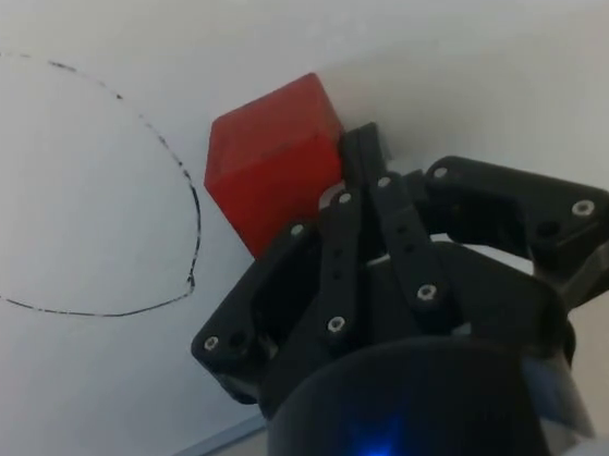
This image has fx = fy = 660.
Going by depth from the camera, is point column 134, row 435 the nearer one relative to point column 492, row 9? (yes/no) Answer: No.
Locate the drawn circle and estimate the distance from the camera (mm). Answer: column 60, row 184, 297 mm
